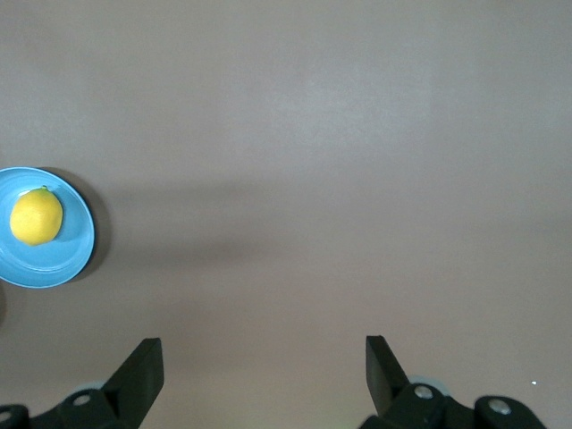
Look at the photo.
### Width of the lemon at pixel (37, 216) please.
Looks like 7.8 cm.

